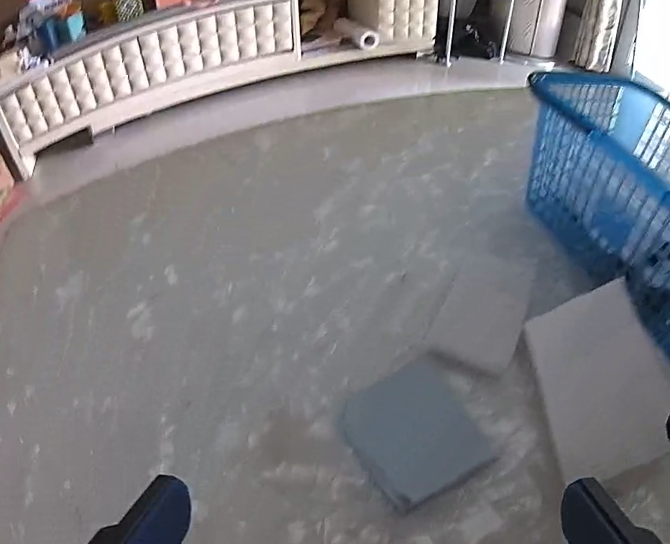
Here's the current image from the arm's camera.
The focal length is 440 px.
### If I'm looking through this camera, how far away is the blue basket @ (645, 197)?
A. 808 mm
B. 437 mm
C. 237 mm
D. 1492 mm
C. 237 mm

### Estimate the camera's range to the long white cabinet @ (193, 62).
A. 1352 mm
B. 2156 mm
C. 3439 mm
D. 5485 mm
A. 1352 mm

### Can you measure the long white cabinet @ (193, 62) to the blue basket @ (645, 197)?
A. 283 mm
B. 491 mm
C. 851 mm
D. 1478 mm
D. 1478 mm

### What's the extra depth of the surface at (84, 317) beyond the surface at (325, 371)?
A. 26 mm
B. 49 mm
B. 49 mm

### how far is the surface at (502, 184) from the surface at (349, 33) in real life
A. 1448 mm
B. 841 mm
A. 1448 mm

